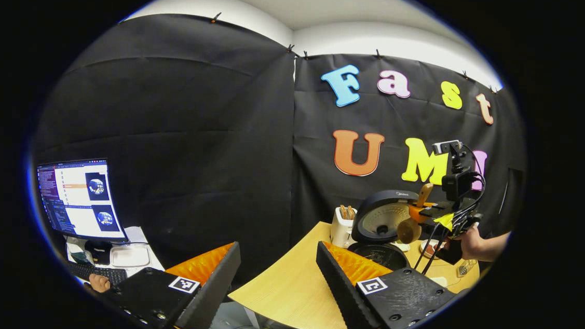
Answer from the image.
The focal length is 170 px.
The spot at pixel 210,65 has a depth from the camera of 535mm.
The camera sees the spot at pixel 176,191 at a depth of 543mm.
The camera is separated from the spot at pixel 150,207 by 453mm.
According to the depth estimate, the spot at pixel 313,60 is 1006mm from the camera.
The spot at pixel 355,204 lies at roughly 936mm from the camera.
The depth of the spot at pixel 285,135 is 1027mm.
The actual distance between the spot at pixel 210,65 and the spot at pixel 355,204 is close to 1141mm.
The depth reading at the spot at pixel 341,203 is 970mm.
